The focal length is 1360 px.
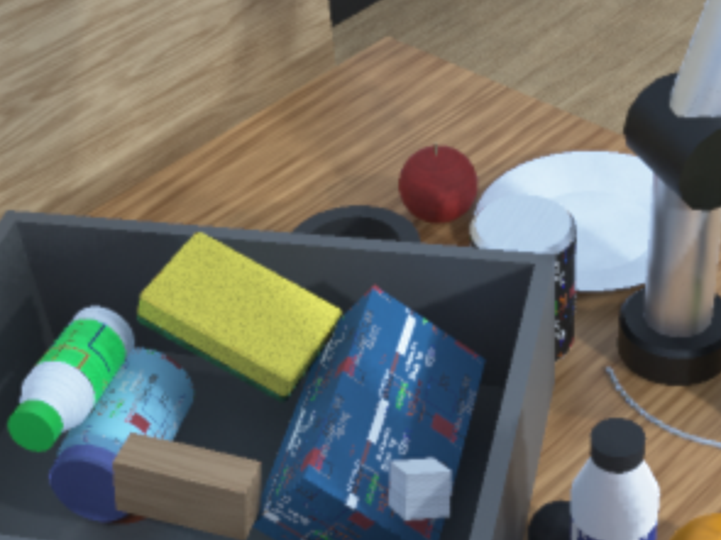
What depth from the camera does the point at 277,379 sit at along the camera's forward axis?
2.844 feet

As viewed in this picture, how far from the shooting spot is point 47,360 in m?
0.85

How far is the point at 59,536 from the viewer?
2.981 ft

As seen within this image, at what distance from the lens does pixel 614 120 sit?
7.909ft

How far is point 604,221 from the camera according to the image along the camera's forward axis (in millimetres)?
1119

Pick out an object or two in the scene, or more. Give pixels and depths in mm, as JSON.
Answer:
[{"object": "bottle", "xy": [72, 377], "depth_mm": 844}, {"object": "block", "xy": [186, 485], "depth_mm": 790}, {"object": "cube", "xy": [419, 489], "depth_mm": 779}]

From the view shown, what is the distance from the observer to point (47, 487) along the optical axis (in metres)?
0.94
